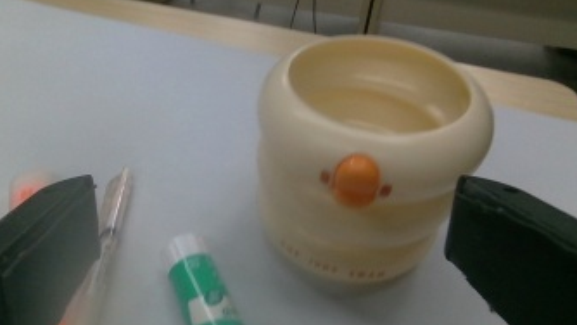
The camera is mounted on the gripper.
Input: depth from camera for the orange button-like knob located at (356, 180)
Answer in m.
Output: Approx. 0.139 metres
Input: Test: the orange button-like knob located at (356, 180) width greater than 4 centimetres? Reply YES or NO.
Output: NO
